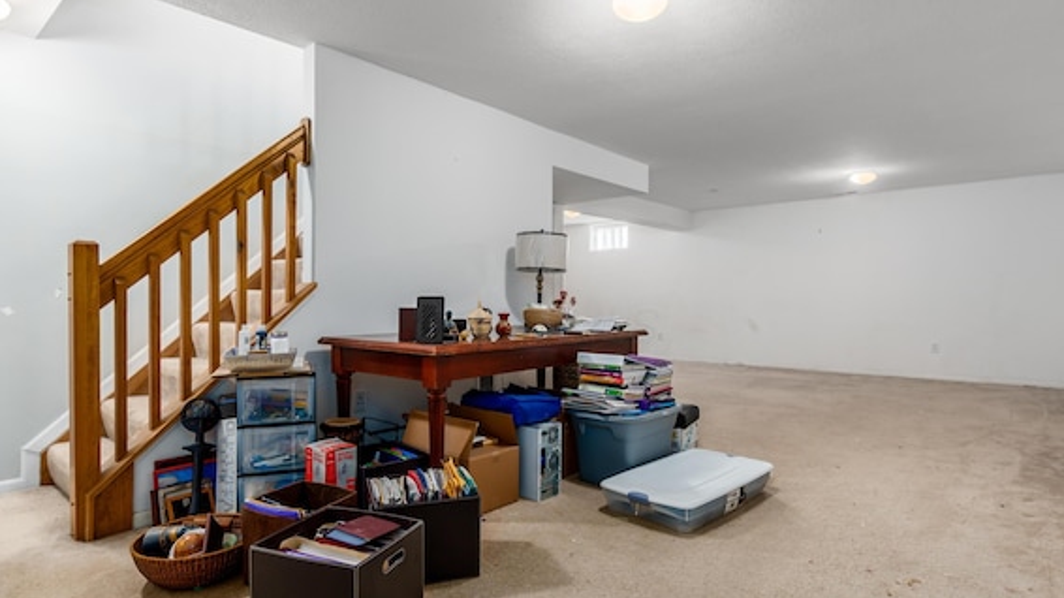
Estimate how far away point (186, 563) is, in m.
1.78
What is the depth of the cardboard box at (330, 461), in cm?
226.6
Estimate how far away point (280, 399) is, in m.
2.37
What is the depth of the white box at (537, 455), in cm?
275.0
